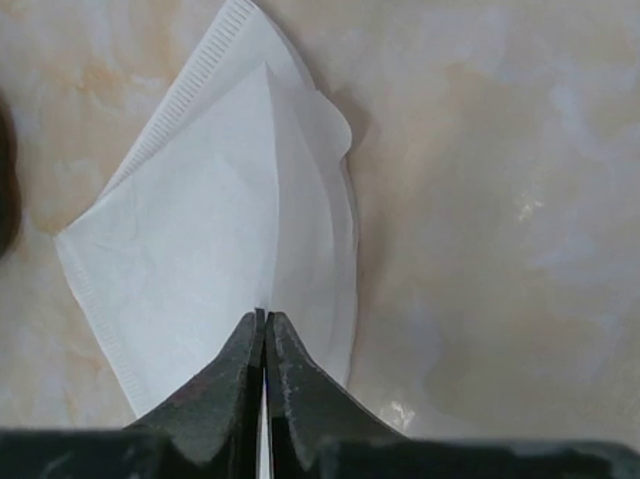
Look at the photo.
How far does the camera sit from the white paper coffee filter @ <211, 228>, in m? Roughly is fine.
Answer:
0.17 meters
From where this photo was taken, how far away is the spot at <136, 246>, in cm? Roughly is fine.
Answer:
19 centimeters
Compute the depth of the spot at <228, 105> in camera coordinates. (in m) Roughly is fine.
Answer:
0.16 meters
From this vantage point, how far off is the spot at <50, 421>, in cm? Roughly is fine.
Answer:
22 centimeters
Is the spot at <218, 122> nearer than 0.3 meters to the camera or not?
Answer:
yes
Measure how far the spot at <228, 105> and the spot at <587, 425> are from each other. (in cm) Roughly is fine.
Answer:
13 centimeters
